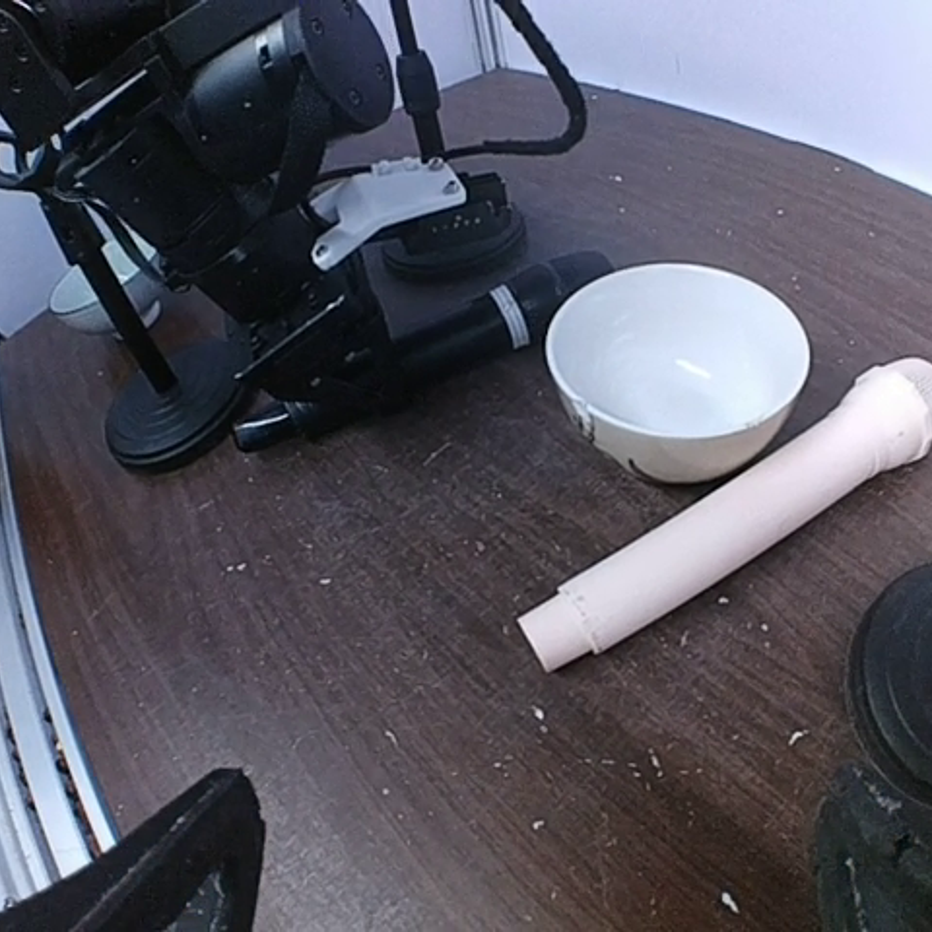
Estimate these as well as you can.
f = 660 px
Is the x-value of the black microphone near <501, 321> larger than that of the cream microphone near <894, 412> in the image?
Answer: no
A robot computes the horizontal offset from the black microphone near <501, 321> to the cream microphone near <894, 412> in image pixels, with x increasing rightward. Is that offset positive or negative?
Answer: positive
